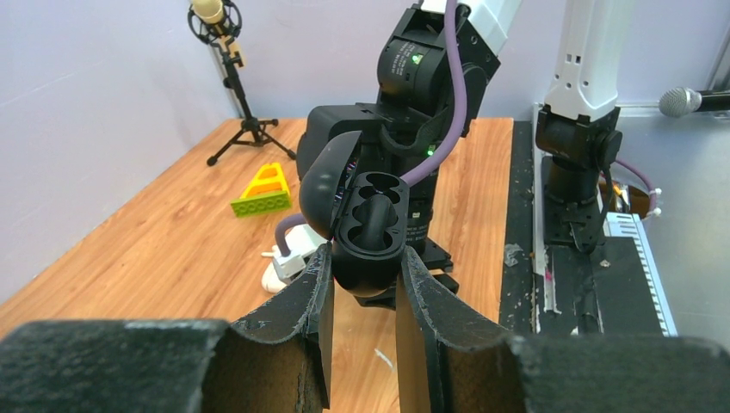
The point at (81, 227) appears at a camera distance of 65.3cm.
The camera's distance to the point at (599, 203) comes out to 51.7cm.
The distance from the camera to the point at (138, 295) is 52.5cm.
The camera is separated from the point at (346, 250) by 11.5cm.
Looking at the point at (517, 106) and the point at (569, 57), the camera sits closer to the point at (569, 57).
